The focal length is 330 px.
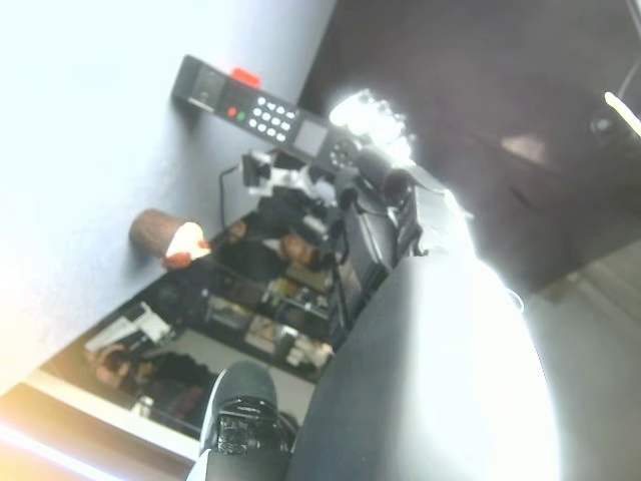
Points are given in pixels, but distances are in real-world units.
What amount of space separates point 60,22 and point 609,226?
1050 millimetres

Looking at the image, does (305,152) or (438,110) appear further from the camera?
(438,110)

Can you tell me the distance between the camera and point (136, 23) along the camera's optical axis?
9.69 inches

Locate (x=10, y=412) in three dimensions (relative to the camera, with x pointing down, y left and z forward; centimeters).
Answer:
(23.1, 49.1, 47.0)

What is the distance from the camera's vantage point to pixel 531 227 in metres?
0.88

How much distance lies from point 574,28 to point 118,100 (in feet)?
2.52

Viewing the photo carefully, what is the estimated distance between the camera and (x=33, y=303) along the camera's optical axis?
0.28m

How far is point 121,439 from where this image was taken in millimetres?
500

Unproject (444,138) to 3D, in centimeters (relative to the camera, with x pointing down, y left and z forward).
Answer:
(-28.5, -24.5, 79.9)

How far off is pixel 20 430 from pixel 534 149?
1.08 m

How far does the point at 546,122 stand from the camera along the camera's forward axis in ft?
2.37

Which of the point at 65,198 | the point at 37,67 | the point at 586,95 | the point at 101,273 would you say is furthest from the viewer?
the point at 586,95

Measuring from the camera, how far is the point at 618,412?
3.700 feet

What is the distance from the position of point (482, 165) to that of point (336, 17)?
47.3 cm

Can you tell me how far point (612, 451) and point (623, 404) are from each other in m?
0.17

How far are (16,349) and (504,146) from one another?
896 millimetres

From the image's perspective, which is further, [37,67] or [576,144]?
[576,144]

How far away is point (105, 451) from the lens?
477 millimetres

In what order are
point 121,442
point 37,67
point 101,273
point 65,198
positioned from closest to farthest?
point 37,67 < point 65,198 < point 101,273 < point 121,442

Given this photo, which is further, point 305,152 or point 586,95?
point 586,95

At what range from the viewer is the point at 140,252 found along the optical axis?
420 mm

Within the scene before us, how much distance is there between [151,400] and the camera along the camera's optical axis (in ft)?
1.94

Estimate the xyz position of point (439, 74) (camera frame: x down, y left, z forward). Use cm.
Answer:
(-39.7, -21.0, 71.9)
